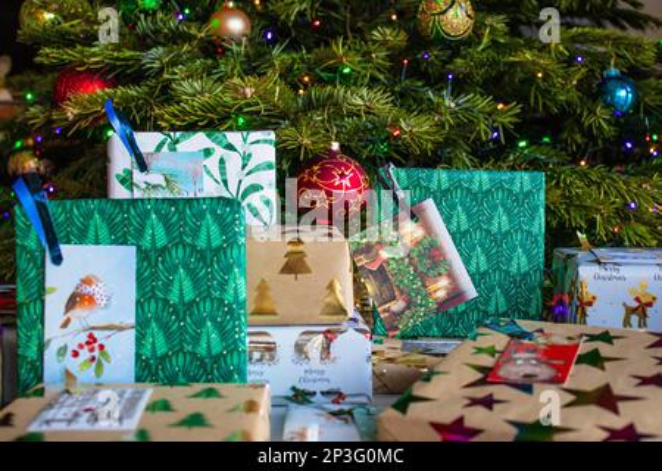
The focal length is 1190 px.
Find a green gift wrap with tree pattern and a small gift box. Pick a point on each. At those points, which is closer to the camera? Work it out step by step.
Green gift wrap with tree pattern: at (164, 283), depth ~ 114.7 cm
Small gift box: at (199, 168), depth ~ 137.0 cm
Comparison: 114.7 < 137.0
Answer: green gift wrap with tree pattern
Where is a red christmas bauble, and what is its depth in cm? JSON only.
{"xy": [333, 184], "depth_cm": 149.0}
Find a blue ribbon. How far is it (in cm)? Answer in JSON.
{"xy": [38, 212], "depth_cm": 112.8}
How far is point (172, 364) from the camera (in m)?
1.145
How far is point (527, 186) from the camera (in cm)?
148.4
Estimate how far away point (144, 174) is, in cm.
135.5
